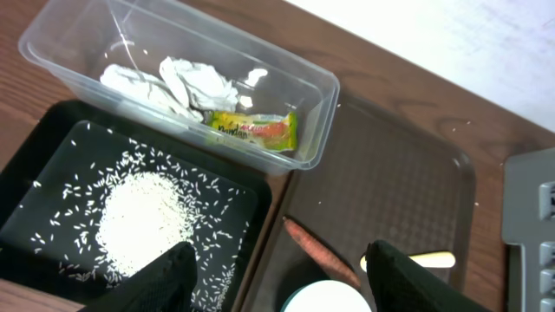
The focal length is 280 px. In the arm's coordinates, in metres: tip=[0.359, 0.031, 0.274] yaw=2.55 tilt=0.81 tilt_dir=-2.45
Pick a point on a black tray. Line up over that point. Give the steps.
Black tray: at (48, 159)
Going straight down, the gripper lands at: (214, 248)
Gap right in the image ~ -0.198 m
Gap up in the image ~ 0.097 m
Image right, in the arm's axes = (cos(yaw), sin(yaw)) = (cos(2.55), sin(2.55)) = (-0.830, 0.558)
Image up, in the arm's axes = (-sin(yaw), cos(yaw)) = (-0.558, -0.830)
Move = gap right * image right + gap up * image up = -0.198 * (-0.830, 0.558) + 0.097 * (-0.558, -0.830) = (0.110, -0.191) m
Target = tip + move = (0.359, 0.031) + (0.110, -0.191) = (0.469, -0.160) m
Distance to move = sqrt(0.110**2 + (-0.191)**2) = 0.220 m
Lined up before the move (within 0.02 m)? 0.220 >= 0.02, so no
